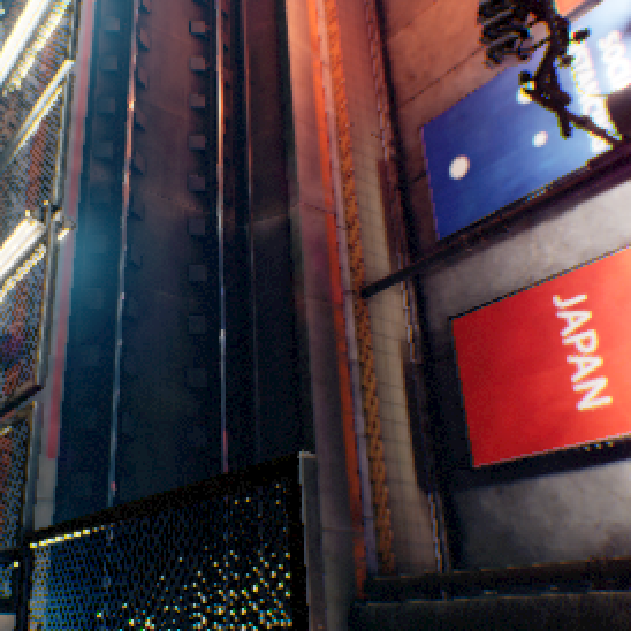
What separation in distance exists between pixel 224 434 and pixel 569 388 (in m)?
5.30

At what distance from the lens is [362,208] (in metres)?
15.4

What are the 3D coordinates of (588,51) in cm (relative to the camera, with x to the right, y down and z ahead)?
(427, -428, 1273)

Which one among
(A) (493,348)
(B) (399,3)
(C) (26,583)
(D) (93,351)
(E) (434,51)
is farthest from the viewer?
(B) (399,3)

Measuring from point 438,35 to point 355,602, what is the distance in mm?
11663

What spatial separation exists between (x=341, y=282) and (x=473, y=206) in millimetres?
2677

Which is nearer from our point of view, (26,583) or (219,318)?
(26,583)

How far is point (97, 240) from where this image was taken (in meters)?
12.1

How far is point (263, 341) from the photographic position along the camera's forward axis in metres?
13.7

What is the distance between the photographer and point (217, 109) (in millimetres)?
14876

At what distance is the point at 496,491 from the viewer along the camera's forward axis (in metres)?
13.0

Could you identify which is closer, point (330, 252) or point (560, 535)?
point (560, 535)

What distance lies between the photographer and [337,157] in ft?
50.7

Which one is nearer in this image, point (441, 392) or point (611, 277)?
point (611, 277)

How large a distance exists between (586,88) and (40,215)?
10341 mm

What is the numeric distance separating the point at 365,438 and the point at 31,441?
372 inches

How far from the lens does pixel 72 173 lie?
1087 centimetres

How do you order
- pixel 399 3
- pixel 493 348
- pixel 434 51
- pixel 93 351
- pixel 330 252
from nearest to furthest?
1. pixel 93 351
2. pixel 493 348
3. pixel 330 252
4. pixel 434 51
5. pixel 399 3

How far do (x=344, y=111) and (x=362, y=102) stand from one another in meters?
0.83

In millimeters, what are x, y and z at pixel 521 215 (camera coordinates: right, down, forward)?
(3047, -1564, 12011)

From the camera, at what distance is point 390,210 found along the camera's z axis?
16.0m

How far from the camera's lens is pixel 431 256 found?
13.2 metres

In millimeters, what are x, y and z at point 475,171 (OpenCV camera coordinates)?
(2763, -2626, 13945)
